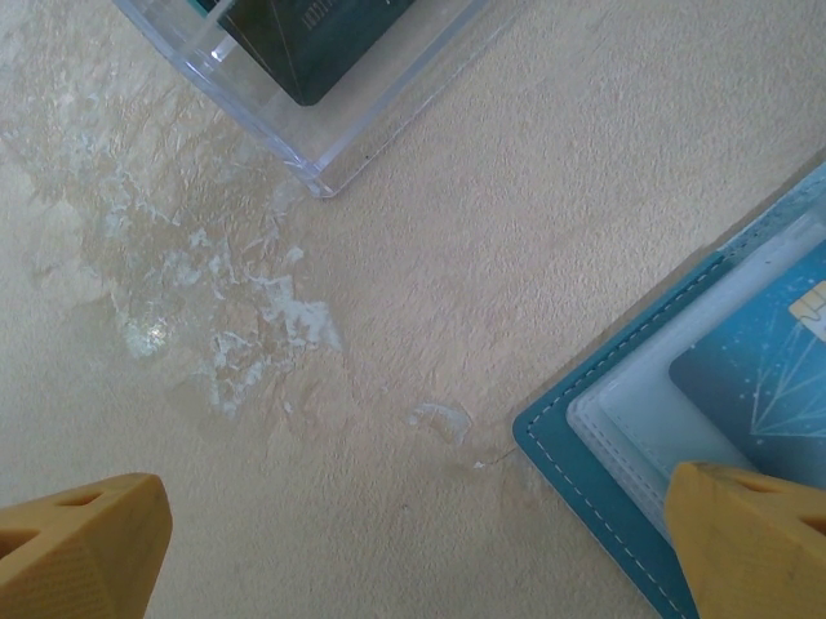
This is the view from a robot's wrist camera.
The thin credit card at x=753, y=374 lies at roughly 92 mm from the camera.
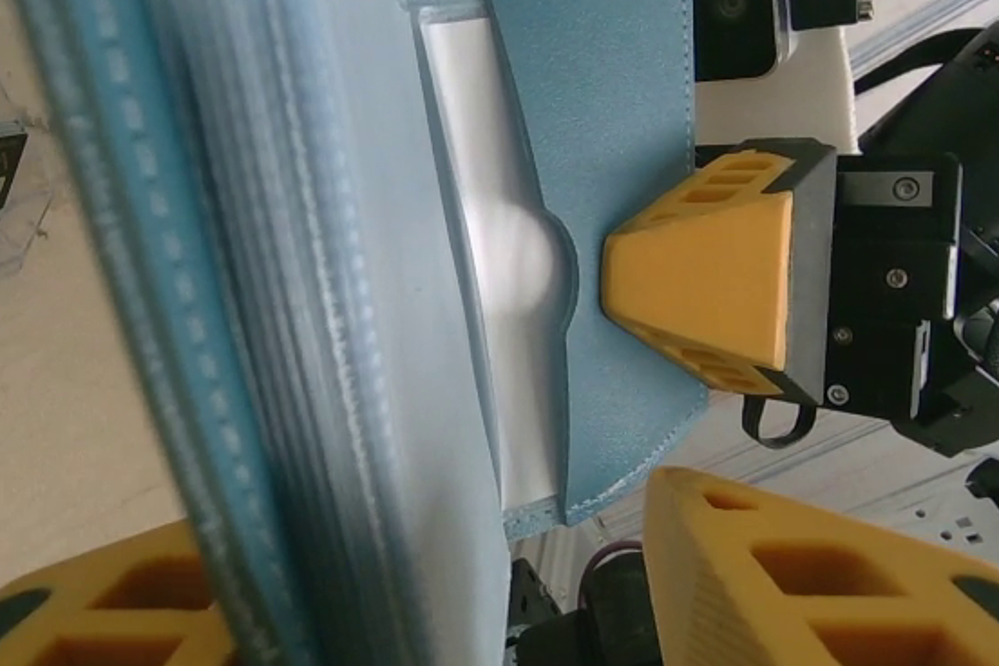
The wallet lies at roughly 58 mm from the camera.
